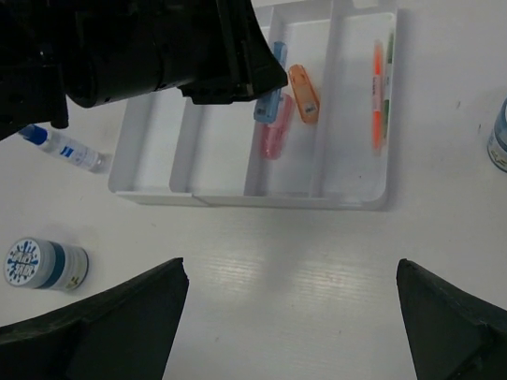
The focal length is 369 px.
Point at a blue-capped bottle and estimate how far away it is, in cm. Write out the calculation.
Location: (64, 150)
Endpoints: (60, 158), (70, 137)
Apparent span = √((70 − 60)² + (158 − 137)²) = 23 px
Real span ≈ 3.1 cm
Depth = focal length × real span / apparent span = 369 × 3.1 / 23 = 49.7 cm
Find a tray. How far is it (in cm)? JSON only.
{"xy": [250, 194], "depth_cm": 44.5}
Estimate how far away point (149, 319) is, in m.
0.115
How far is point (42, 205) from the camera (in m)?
0.560
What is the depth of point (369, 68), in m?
0.448
